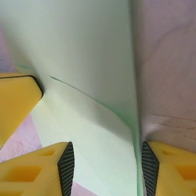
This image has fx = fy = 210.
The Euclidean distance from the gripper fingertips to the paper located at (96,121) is 0.8in.
